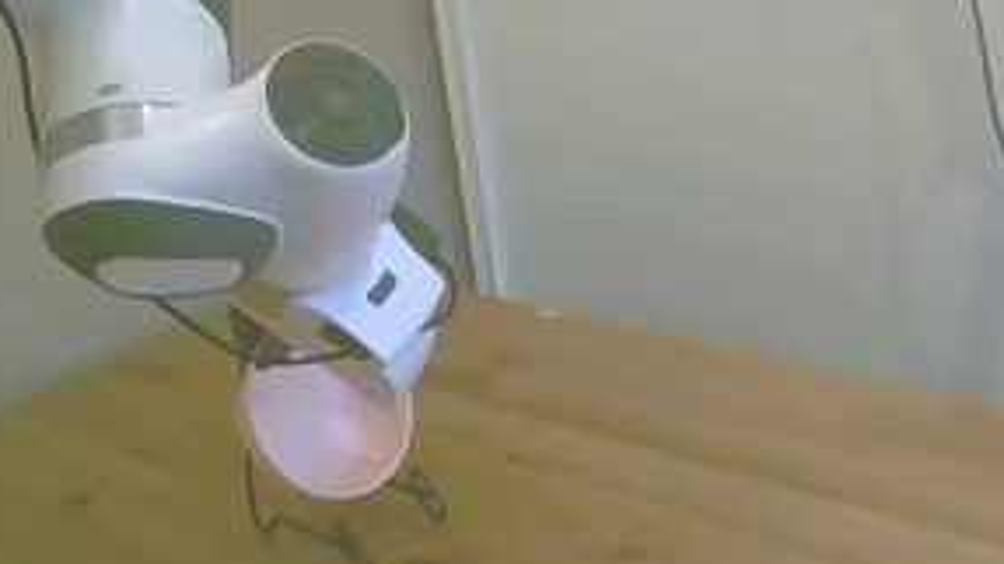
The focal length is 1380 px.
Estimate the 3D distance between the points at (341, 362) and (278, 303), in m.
0.088
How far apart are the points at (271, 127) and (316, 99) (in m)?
0.026
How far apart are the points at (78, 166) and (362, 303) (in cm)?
18.5
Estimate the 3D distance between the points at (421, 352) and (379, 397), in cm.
4.7
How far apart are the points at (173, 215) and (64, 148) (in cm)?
6.3
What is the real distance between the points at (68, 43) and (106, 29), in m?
0.022
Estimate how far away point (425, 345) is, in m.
0.802
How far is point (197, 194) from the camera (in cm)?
64.4
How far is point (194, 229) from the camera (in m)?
0.645
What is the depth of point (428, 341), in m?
0.805
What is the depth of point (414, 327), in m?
0.772
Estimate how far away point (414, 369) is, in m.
0.800
